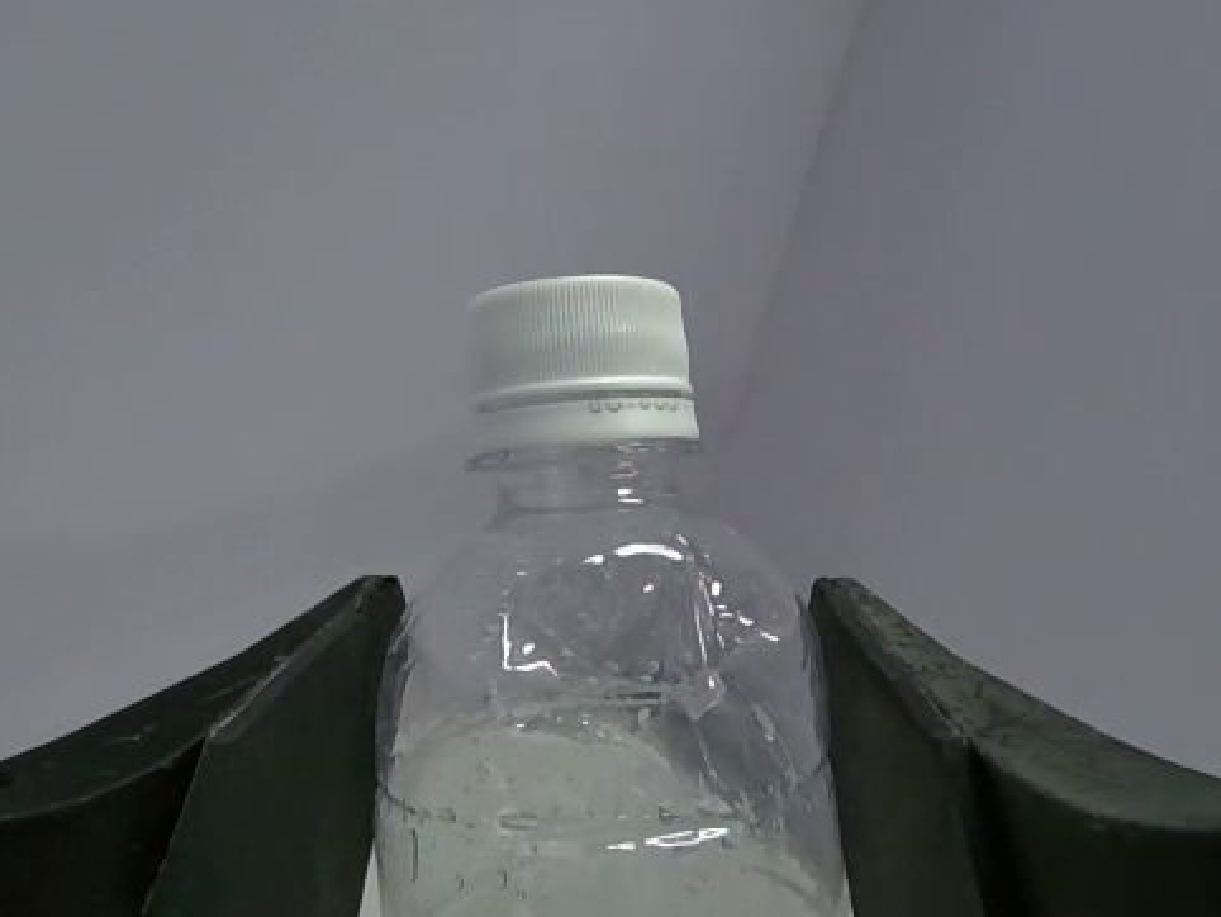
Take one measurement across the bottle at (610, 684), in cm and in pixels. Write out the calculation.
True size ~ 5.7 cm
Opposite edges: (383, 698), (818, 672)
Size in pixels = sqrt((818 - 383)**2 + (698 - 672)**2) = 436 px
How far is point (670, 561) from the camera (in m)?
0.125
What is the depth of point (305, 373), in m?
0.461
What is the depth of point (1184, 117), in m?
0.498
